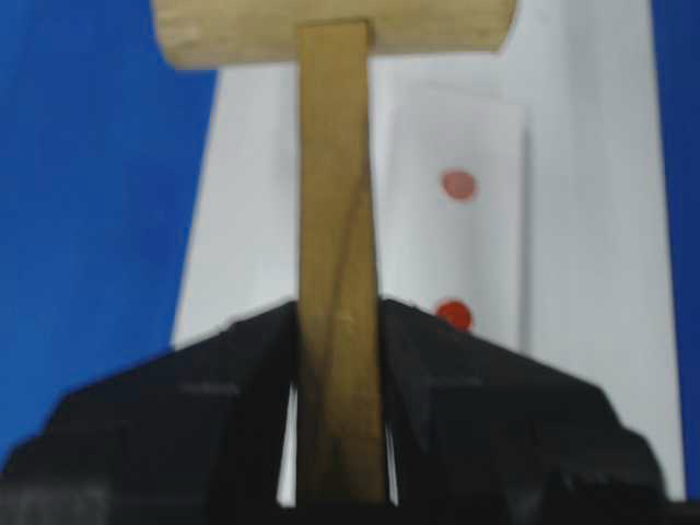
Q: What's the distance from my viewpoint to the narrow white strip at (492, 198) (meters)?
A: 0.316 m
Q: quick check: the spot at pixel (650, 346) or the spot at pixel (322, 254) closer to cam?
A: the spot at pixel (322, 254)
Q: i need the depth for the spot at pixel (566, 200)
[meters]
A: 0.339 m
